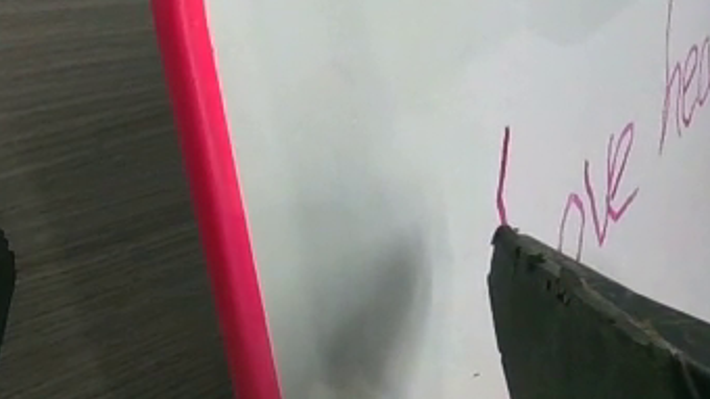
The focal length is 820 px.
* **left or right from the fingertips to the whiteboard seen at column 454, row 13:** Right.
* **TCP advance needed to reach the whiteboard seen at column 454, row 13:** 42 millimeters.
